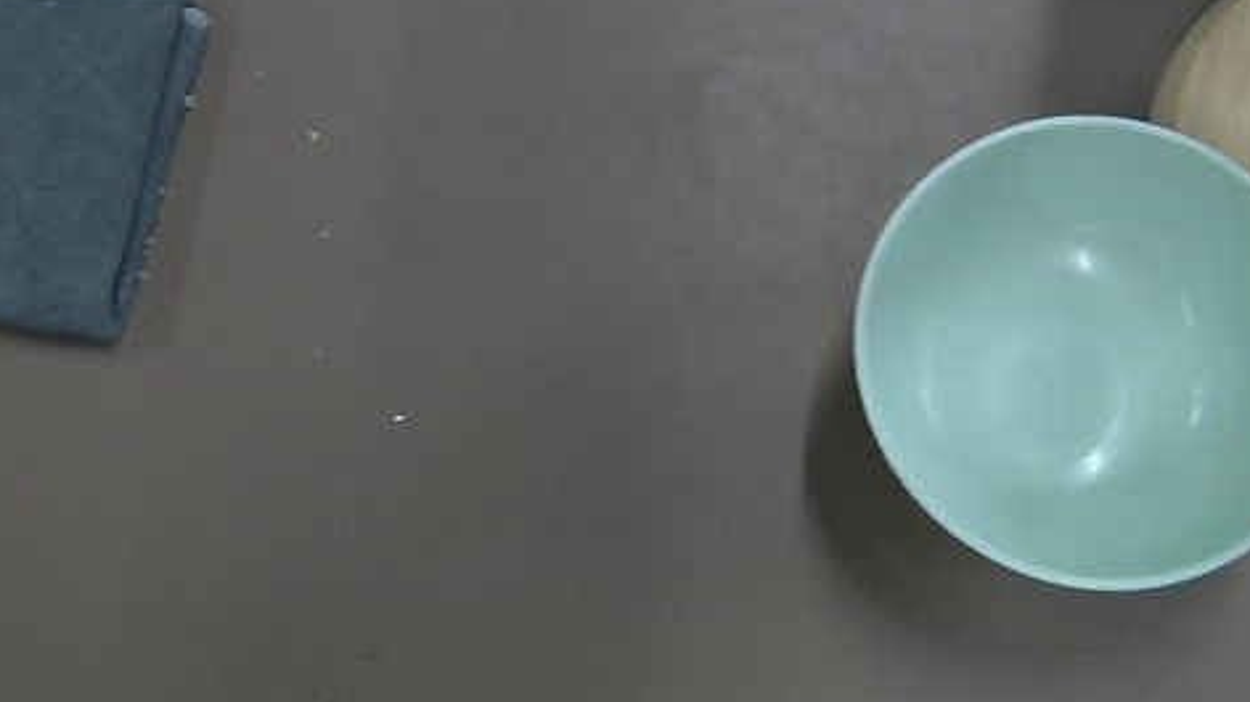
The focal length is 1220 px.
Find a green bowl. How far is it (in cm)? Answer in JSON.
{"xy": [1103, 343], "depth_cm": 38.5}
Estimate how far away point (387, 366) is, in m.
0.400
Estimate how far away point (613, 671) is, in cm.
38.0
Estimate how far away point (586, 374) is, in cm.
39.8
